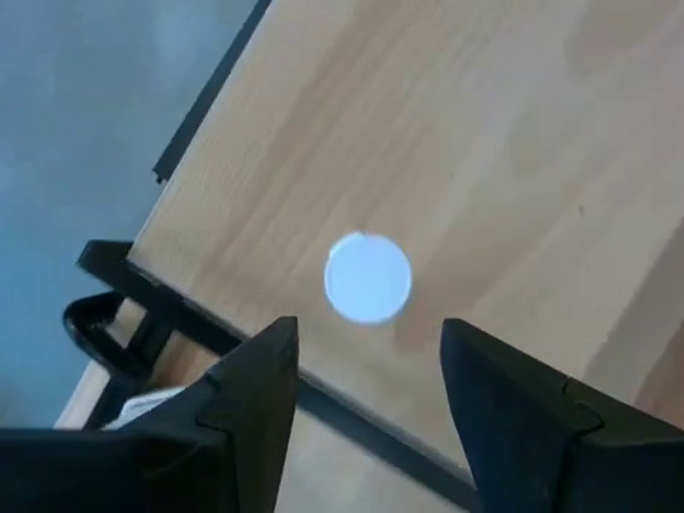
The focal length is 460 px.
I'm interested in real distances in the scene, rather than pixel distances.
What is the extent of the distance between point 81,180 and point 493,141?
1141 mm

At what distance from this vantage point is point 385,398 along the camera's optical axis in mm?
200

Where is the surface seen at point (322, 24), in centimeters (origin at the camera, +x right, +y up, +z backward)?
(-0.8, 10.0, -19.8)

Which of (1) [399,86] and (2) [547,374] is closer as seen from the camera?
(2) [547,374]

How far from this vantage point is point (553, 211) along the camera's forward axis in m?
0.193

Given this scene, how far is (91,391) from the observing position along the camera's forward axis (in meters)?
0.352

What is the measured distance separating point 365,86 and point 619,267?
0.130 metres

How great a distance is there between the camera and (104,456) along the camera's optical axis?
3.4 centimetres

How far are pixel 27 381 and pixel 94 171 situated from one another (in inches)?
21.38

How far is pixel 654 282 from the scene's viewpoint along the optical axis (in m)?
0.332

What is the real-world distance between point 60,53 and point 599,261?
1.293m

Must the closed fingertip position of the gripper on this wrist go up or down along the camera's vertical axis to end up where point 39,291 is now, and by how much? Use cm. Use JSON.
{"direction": "down", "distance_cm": 6.5}

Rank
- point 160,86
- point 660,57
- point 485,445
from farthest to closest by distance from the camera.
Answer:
point 160,86
point 660,57
point 485,445

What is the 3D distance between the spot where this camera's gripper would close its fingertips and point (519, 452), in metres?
0.044

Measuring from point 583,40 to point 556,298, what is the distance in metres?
0.107

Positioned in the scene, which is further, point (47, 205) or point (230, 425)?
point (47, 205)

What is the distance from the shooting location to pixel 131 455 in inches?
1.34

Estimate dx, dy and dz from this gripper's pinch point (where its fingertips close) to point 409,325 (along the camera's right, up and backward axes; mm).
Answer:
(20, -10, -89)

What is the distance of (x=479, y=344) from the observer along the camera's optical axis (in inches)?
3.52

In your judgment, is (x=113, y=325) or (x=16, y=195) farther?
(x=16, y=195)

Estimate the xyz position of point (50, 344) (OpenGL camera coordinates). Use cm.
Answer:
(-71.3, -21.4, -110.9)

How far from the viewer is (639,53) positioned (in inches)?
7.43

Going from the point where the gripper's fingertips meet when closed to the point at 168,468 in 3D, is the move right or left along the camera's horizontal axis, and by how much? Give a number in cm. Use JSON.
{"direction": "left", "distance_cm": 2.4}

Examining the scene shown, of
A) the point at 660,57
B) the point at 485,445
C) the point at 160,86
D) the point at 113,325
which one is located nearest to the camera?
the point at 485,445

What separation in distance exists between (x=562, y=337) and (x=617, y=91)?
0.104 meters

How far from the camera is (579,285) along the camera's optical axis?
0.193 m

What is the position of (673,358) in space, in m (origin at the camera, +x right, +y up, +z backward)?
(0.240, -0.074, -0.333)
